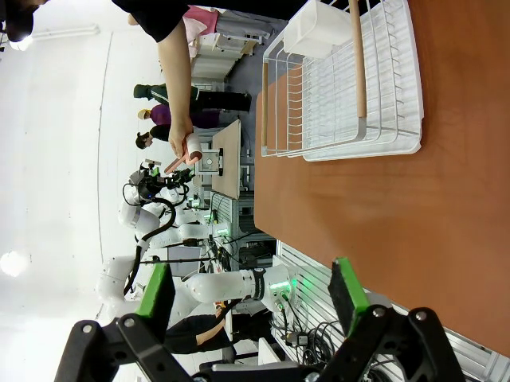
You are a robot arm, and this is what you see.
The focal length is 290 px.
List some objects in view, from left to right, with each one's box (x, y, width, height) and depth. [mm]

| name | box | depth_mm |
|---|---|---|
| wooden table | [212, 119, 29, 81] | 2382 |
| wooden table | [255, 0, 255, 356] | 422 |
| white dish rack | [262, 0, 161, 162] | 380 |

